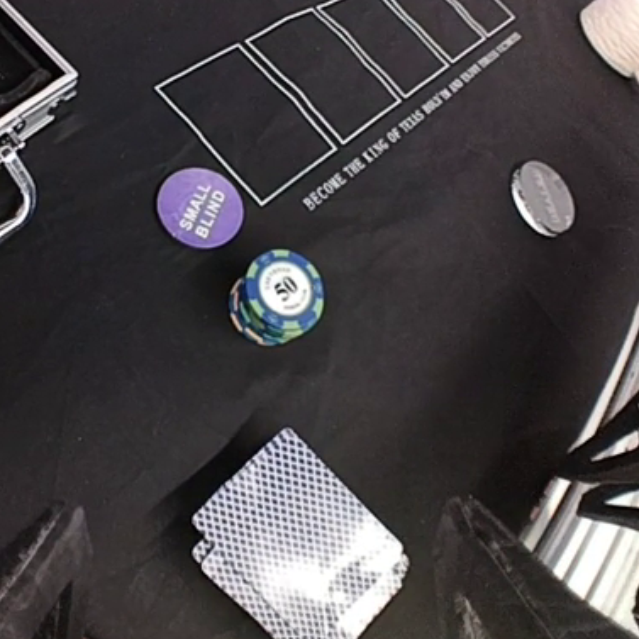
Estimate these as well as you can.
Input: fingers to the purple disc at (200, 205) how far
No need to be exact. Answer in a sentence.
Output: Measured from the fingertips, the purple disc at (200, 205) is 23 cm away.
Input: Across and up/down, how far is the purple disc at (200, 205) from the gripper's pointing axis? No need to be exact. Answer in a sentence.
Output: The sideways and vertical offset from the gripper's axis to the purple disc at (200, 205) is 3 cm left and 3 cm down.
